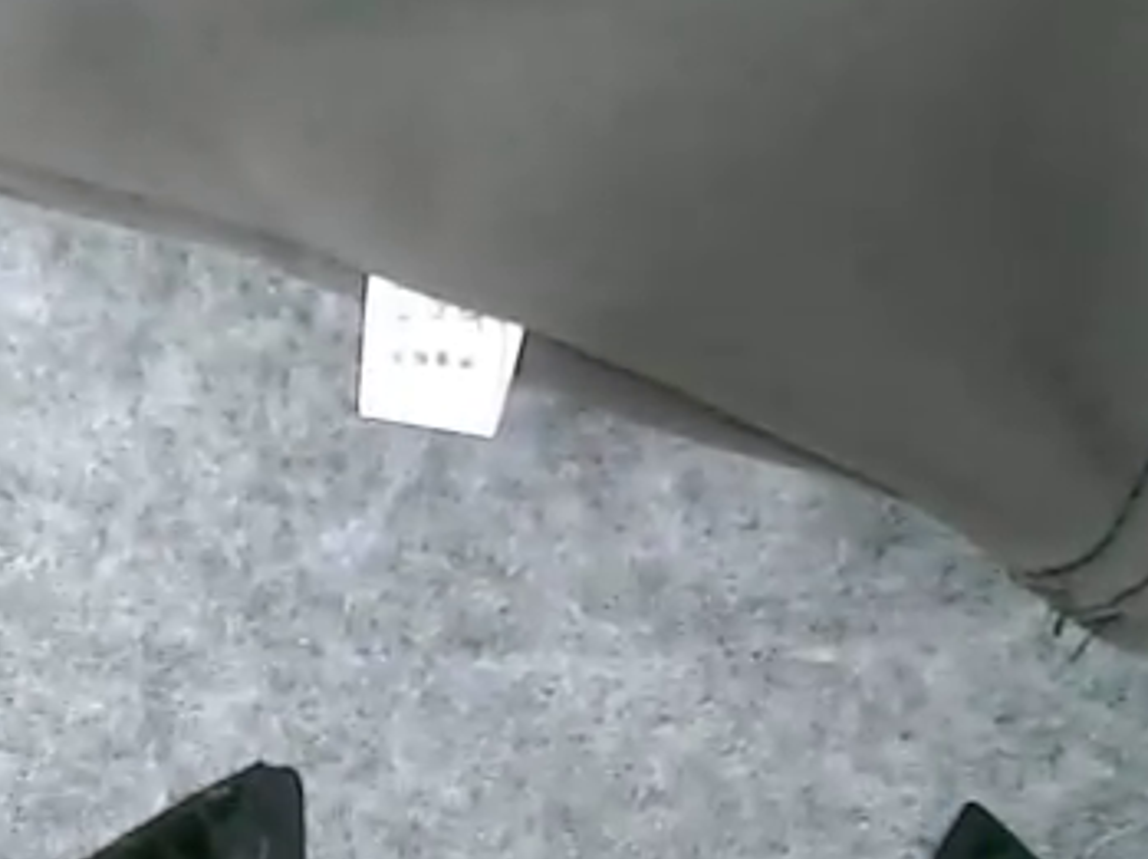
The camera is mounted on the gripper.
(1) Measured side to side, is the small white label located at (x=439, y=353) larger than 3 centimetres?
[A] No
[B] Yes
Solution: A
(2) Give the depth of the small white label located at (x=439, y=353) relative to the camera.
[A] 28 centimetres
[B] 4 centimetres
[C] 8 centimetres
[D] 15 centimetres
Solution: D
